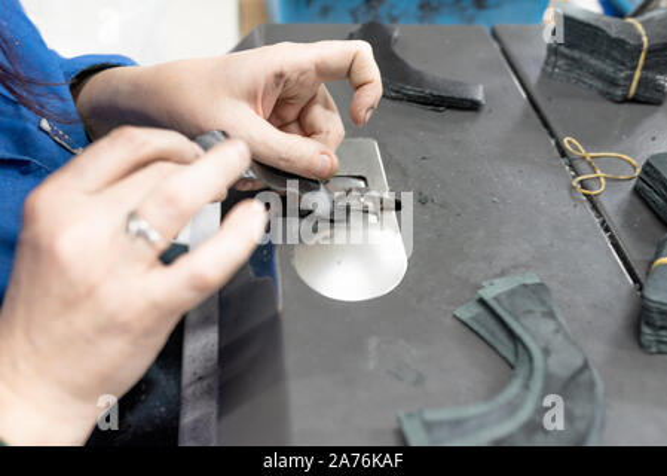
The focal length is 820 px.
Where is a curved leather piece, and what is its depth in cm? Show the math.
Location: (415, 78)
Edge pixels: (351, 33), (477, 109)
Size in pixels = sqrt((477 - 351)**2 + (109 - 33)**2) = 147 px
Actual size ~ 10.0 cm
Depth = focal length * actual size / size in pixels = 820 * 10.0 / 147 = 55.8 cm
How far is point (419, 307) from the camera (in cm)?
42.2
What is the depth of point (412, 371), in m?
0.397
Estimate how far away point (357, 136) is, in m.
0.528
